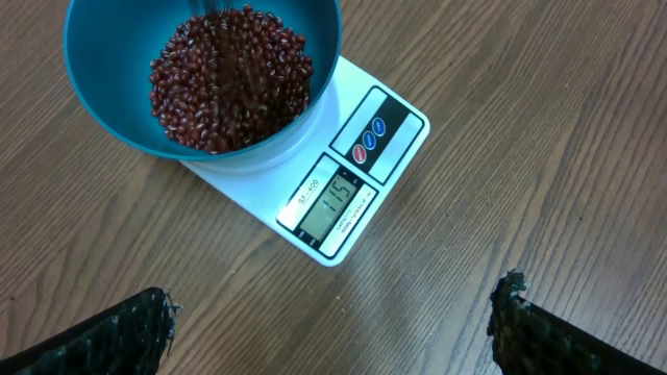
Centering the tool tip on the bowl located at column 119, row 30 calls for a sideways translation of 149 mm to the left.
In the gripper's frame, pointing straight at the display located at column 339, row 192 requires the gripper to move down.
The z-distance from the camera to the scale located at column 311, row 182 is 269 mm.
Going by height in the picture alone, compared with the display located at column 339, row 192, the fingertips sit lower.
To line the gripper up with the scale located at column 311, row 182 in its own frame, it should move 19 mm to the left and 42 mm down.
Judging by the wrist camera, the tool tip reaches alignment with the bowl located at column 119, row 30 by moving up.
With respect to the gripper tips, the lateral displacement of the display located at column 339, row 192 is 3 mm to the right.
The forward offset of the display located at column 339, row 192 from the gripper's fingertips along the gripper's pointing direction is 172 mm.
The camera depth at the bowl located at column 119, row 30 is 232 mm.
